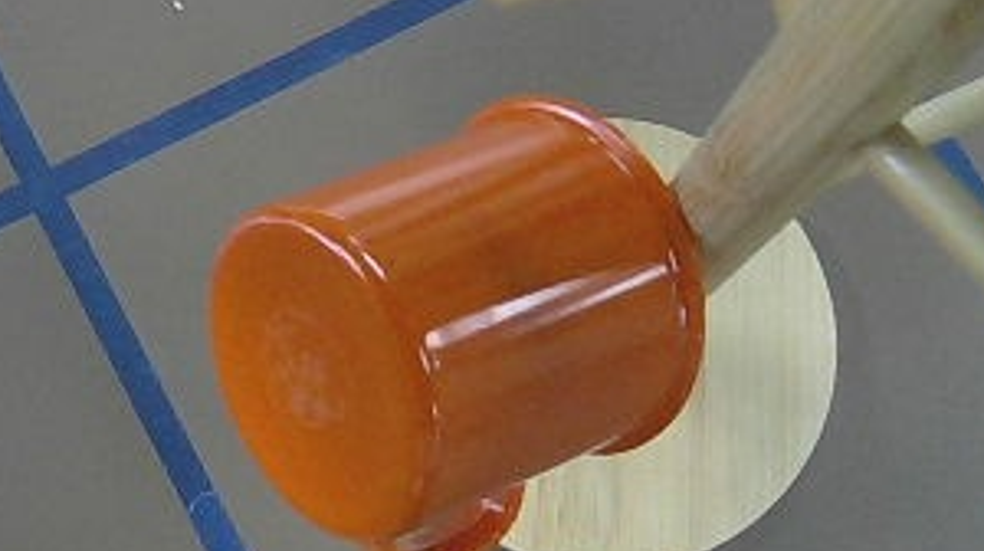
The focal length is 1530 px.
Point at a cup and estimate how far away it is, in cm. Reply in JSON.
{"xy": [470, 316], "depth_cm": 26.6}
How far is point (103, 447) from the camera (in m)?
0.437
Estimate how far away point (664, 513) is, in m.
0.419
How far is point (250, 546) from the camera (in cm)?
43.2
